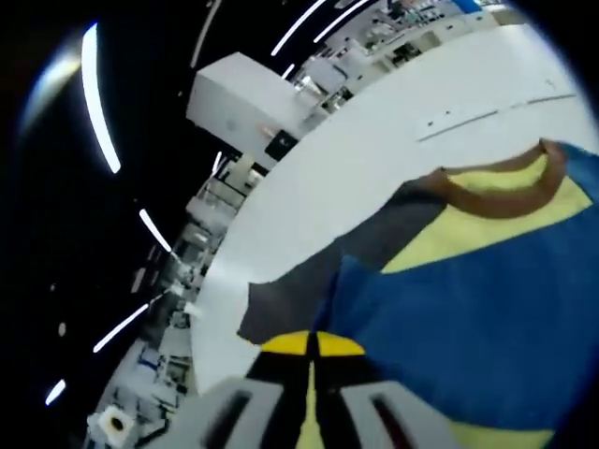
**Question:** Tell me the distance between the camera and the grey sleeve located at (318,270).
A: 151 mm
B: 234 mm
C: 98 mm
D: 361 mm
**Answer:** B

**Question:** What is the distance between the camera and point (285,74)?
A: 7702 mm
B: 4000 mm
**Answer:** B

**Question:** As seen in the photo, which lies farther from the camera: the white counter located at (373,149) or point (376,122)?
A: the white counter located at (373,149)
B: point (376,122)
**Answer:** B

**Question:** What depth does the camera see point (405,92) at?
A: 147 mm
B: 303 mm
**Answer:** B

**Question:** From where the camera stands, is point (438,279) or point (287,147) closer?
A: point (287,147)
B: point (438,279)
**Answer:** B

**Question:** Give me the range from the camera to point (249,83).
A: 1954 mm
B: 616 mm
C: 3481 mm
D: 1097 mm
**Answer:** A

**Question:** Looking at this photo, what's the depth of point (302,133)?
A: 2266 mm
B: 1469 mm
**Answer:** A

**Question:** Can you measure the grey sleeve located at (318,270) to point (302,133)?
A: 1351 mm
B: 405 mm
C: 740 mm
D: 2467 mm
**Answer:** D

